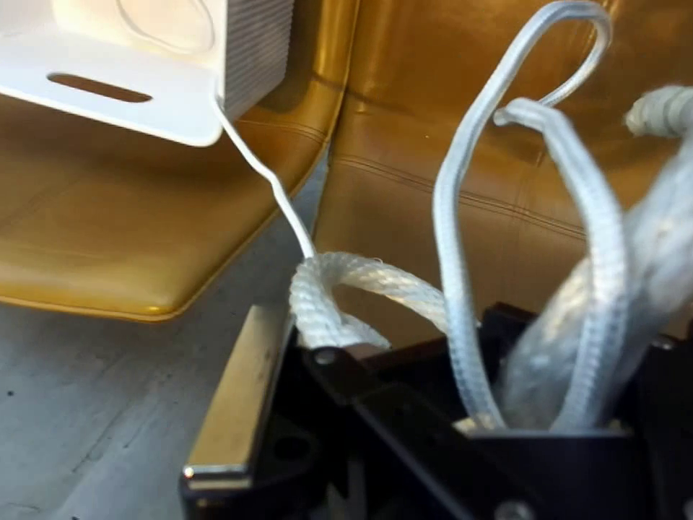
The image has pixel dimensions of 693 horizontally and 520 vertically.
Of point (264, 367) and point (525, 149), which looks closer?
point (264, 367)

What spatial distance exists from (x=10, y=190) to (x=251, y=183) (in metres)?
0.203

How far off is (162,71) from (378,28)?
22.1cm

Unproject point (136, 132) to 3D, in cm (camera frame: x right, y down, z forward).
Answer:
(-21.4, -13.1, 56.6)

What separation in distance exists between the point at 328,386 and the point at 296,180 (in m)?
0.429

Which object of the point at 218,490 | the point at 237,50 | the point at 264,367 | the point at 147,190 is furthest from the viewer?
the point at 147,190

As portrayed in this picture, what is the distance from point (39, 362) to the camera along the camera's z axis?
0.575 m

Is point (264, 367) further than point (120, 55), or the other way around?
point (120, 55)

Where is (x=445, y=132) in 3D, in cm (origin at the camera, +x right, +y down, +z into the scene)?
(10.3, -13.2, 54.2)

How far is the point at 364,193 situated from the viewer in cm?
54.2

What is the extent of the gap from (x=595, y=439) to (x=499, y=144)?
483 mm

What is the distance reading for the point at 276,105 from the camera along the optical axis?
55.5 centimetres

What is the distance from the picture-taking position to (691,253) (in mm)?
108

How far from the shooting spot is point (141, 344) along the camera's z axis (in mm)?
596

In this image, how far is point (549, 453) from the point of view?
3.51 inches

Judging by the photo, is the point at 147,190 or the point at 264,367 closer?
the point at 264,367

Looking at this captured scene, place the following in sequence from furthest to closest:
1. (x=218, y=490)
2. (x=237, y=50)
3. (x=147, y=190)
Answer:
(x=147, y=190)
(x=237, y=50)
(x=218, y=490)

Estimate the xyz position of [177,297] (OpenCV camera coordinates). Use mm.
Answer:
(-125, 28, 408)

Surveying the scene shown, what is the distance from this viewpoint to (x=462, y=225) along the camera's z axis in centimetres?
54.1

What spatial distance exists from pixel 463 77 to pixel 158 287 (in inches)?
13.37

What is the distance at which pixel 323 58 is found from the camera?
0.529 metres

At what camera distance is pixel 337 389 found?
4.10 inches

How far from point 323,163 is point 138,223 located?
0.195m
